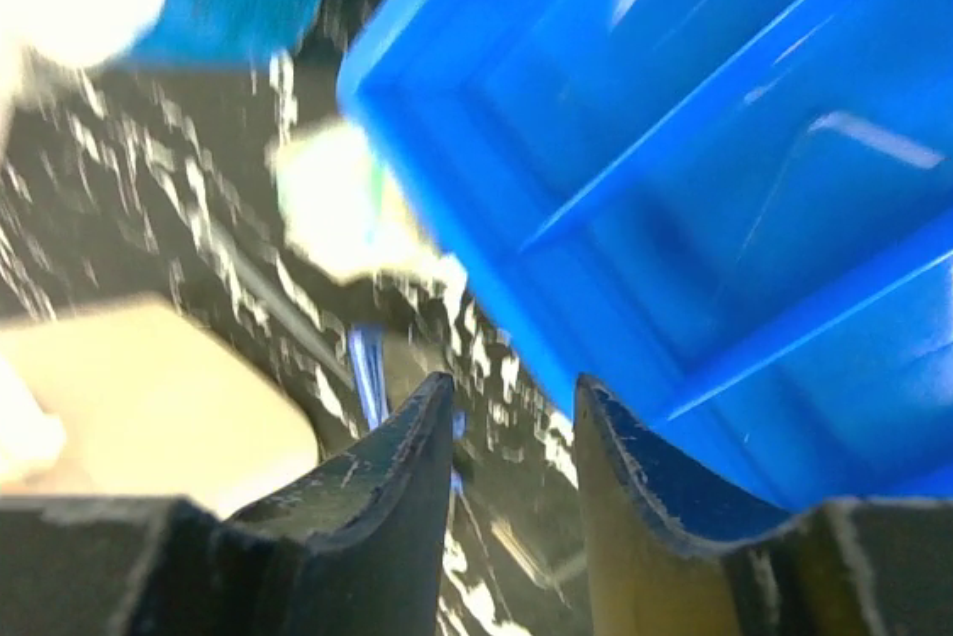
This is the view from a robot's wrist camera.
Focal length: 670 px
Question: fingertips to the blue tray located at (x=726, y=139), forward component along the approach axis only?
Answer: 13.6 centimetres.

Question: If the gripper were to line up with the blue tray located at (x=726, y=139), would it shift left or right?
Answer: Right.

